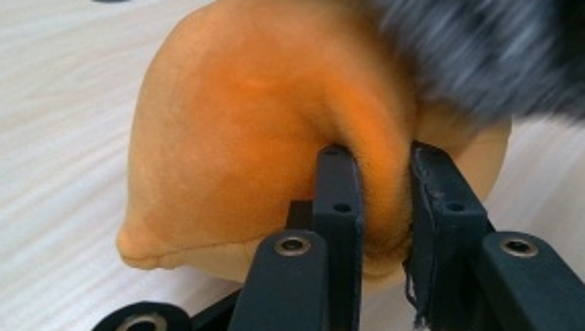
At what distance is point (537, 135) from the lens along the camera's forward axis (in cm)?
27.1

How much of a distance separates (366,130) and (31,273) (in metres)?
0.164

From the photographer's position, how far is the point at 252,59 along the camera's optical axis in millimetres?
101

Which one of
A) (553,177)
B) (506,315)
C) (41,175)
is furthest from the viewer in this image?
(553,177)

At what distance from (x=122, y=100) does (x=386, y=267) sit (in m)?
0.207

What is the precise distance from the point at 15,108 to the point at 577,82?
265 millimetres

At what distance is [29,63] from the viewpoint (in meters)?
0.276

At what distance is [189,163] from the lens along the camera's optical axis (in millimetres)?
117

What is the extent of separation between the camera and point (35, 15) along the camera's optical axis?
0.310 metres

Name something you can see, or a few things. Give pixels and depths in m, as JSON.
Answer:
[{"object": "orange plush cloth", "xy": [246, 126], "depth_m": 0.106}]

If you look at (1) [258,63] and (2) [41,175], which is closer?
(1) [258,63]

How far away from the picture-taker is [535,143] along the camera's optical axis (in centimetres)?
26.6

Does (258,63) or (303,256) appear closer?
(303,256)

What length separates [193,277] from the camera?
0.194 m

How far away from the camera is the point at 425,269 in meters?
0.081

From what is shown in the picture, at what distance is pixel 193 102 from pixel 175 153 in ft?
0.049

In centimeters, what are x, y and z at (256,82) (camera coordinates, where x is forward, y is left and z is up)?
(10.1, 0.8, 1.9)

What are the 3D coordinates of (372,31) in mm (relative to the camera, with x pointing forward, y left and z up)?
(102, -19, 32)
